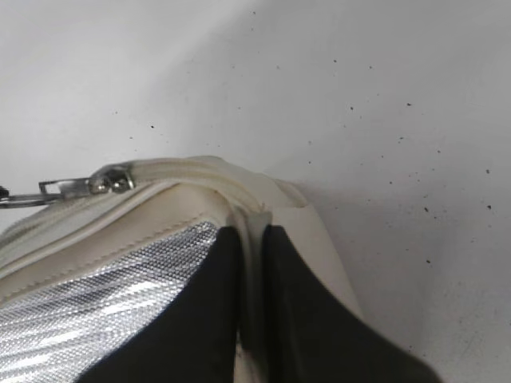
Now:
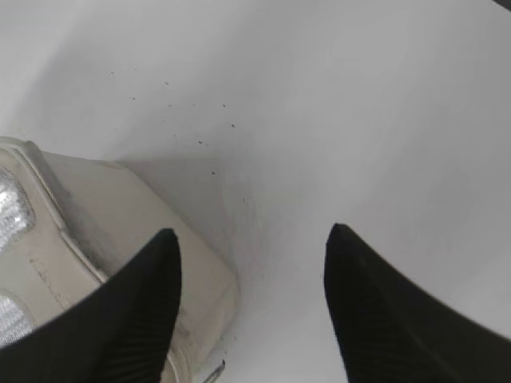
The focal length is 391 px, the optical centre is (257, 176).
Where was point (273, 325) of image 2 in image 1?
out of view
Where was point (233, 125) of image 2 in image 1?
[490, 198]
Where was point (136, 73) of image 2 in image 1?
[363, 63]
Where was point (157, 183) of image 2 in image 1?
[333, 235]
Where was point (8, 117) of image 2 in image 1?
[155, 61]
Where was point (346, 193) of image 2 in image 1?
out of view
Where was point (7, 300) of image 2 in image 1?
out of view
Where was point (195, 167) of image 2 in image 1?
[401, 238]
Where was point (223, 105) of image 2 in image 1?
[489, 162]
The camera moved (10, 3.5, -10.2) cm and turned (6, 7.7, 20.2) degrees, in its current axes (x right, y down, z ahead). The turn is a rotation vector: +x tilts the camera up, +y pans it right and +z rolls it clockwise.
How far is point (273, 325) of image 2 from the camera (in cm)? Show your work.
Match in image 1: out of view, so can't triangulate
Depth ≈ 30.9 cm
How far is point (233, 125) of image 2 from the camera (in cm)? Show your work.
Match in image 1: (490, 198)
Lens distortion: small
Corrected for the turn = (490, 198) rotated by (-6, -7.7, -20.2) degrees = (425, 168)
Parallax in x = 425 - 233 = 192 px
Pixels from centre = 425 - 257 = 168 px
Depth = (focal length · move right - pixels from centre · move ahead) / parallax = (391 · 10 - 168 · (-10.2)) / 192 = (3910 - (-1713.6)) / 192 = 5623.6 / 192 = 29.3 cm
